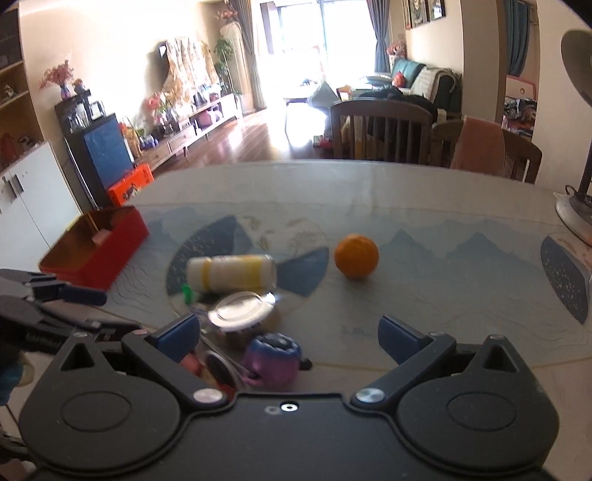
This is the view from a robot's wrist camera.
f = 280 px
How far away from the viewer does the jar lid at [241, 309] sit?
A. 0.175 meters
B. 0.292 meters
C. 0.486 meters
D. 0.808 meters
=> B
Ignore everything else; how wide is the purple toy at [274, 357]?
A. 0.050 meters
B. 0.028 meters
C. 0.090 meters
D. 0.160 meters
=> A
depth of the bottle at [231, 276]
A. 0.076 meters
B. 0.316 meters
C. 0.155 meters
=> B
